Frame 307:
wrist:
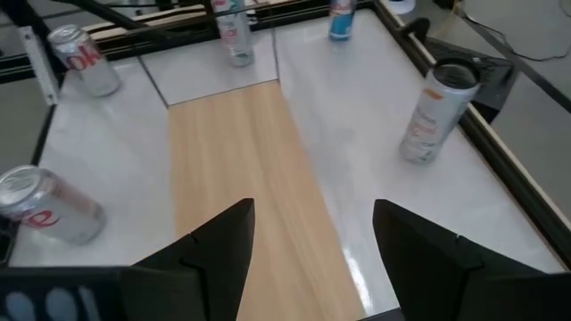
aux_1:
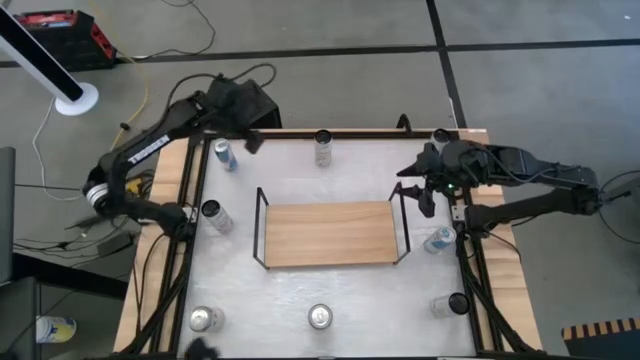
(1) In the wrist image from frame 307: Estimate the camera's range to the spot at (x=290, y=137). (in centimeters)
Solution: 44.8 centimetres
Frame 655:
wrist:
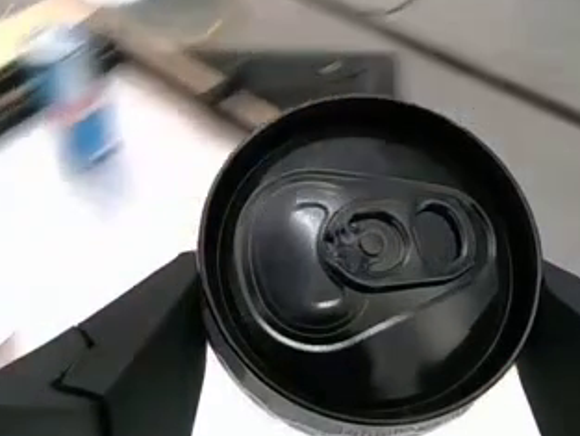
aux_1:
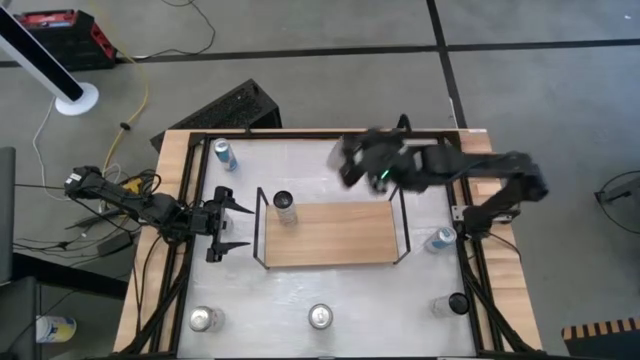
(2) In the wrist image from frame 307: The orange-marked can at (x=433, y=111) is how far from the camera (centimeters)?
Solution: 37.5 centimetres
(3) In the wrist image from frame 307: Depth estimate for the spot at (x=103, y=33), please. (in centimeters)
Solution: 71.0 centimetres
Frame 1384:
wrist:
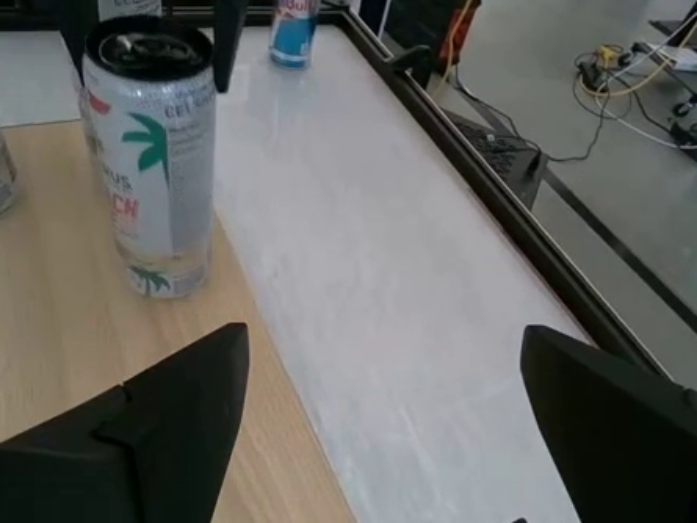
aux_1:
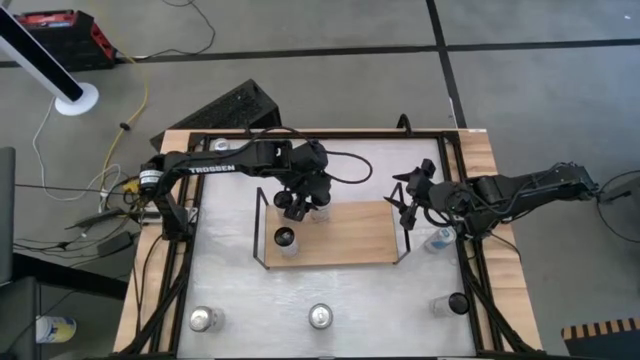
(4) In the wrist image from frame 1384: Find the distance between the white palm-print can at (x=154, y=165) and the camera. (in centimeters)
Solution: 24.9 centimetres
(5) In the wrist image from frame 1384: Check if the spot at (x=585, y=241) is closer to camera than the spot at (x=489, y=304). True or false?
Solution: false
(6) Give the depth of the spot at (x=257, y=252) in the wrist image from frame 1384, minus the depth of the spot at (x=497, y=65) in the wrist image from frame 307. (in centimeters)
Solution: -51.1 centimetres
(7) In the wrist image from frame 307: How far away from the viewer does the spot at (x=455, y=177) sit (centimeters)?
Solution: 44.4 centimetres
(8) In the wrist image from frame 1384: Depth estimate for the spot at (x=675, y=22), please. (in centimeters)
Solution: 332.0 centimetres
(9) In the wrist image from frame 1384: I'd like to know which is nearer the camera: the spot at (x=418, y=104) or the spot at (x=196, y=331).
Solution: the spot at (x=196, y=331)
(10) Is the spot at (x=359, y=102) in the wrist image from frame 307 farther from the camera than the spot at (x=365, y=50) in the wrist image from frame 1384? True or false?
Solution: false
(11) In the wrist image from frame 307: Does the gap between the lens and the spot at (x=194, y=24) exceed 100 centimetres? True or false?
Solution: false
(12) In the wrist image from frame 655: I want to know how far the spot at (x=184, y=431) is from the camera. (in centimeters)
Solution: 9.3 centimetres
